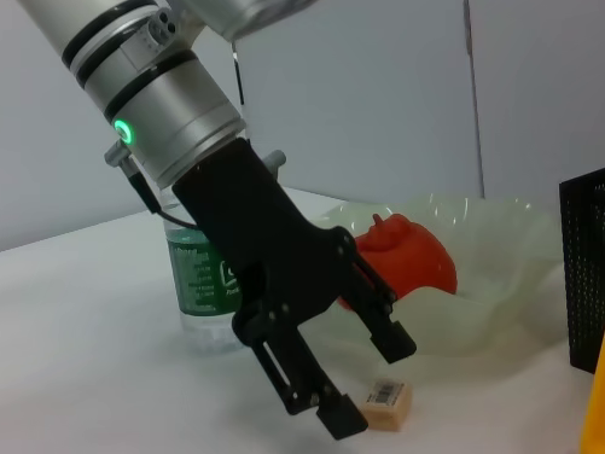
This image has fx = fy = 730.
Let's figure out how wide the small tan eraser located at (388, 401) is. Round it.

1 inch

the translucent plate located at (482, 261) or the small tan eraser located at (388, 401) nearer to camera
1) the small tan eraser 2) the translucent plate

1

